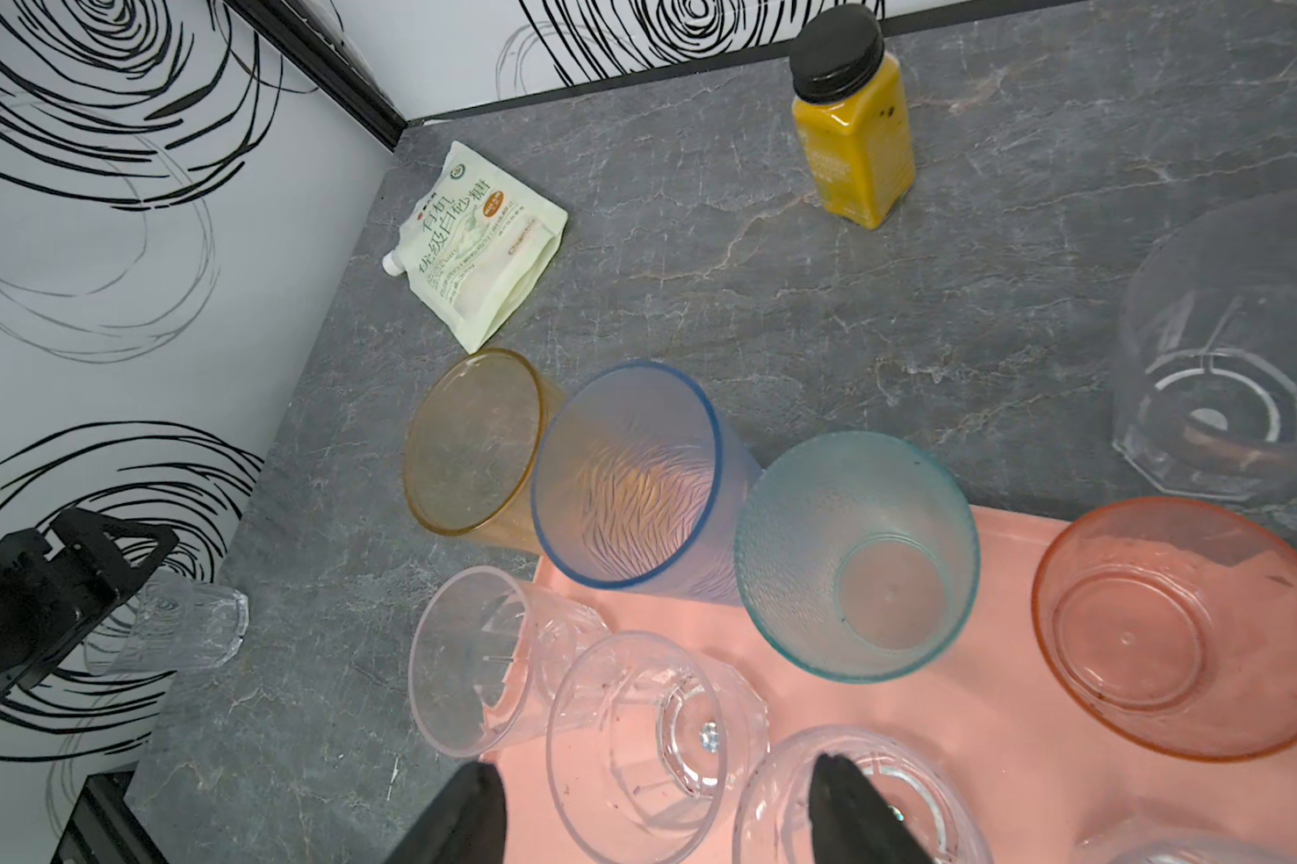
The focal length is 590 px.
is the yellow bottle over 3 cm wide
yes
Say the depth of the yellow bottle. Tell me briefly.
28.1 cm.
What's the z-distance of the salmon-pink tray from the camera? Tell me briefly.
Close to 24.3 cm.
